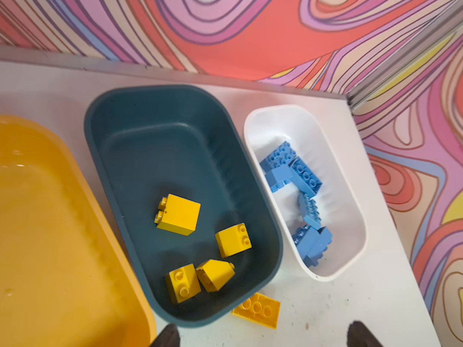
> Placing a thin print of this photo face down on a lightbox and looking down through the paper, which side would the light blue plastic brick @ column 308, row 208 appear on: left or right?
left
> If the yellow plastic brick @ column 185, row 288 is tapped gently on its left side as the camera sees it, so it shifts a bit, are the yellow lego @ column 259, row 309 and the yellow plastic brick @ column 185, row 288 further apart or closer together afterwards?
closer together
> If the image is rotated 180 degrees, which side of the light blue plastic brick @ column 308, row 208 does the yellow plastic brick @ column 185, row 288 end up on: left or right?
right
